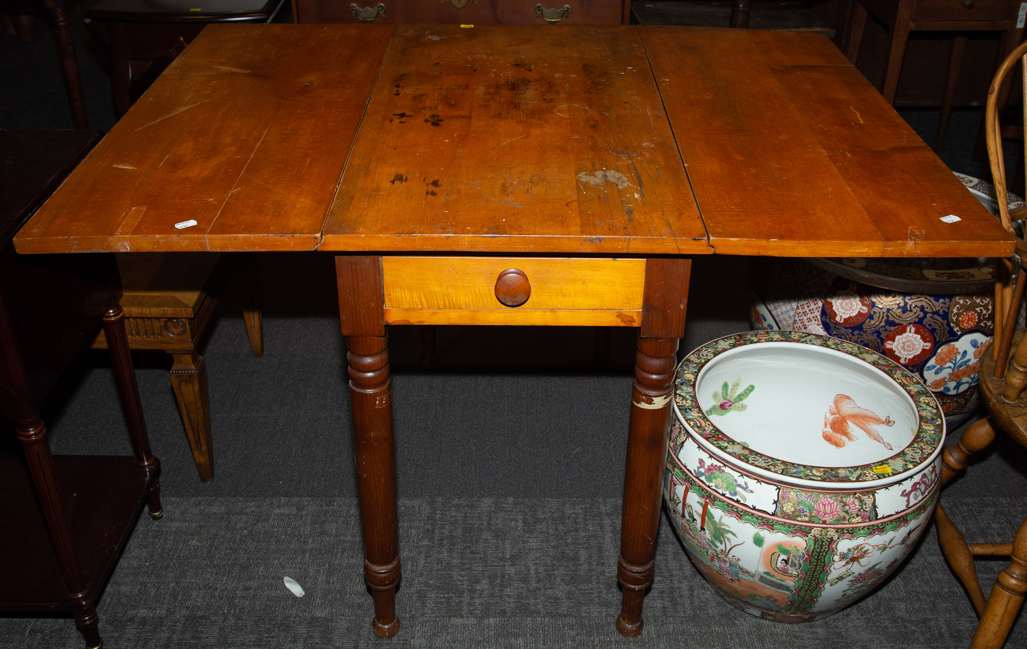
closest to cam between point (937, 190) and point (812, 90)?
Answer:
point (937, 190)
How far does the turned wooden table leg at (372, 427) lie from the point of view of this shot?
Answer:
2.0 meters
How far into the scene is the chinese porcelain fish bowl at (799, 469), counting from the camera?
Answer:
2.0 meters
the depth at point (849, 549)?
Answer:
2.0 meters
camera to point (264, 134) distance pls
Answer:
2.1 meters
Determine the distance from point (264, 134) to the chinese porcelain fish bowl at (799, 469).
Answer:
1.0 meters
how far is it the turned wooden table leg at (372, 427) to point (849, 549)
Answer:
0.8 meters
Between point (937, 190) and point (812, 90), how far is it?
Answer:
0.4 meters
